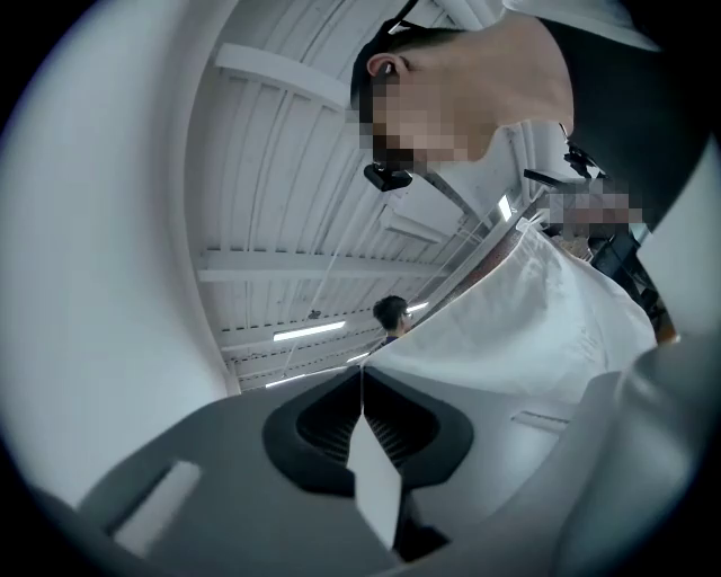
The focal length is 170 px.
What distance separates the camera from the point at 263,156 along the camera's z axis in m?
1.160

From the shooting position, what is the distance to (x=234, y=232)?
155.1 cm

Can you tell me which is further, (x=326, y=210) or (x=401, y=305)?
(x=326, y=210)

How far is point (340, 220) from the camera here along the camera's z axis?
215.1 cm

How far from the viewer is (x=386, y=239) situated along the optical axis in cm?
289.3

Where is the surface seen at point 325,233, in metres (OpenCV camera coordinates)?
(-0.497, -0.687, 2.194)

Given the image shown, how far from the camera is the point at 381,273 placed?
9.586 ft

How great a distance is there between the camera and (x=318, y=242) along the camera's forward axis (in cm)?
225.4

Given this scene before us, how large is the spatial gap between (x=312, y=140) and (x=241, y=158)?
65.8cm

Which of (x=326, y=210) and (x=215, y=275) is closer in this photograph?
(x=215, y=275)

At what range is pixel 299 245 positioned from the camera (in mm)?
2121

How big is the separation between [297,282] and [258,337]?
150.7 cm

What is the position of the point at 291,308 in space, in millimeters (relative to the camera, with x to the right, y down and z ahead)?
(-1364, 447, 3109)

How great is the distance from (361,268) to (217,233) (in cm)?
196.4

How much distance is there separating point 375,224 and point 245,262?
184.8 cm

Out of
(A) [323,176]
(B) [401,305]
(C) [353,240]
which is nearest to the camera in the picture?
(B) [401,305]

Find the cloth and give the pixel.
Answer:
(496, 326)

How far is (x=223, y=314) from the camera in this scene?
2.346 m
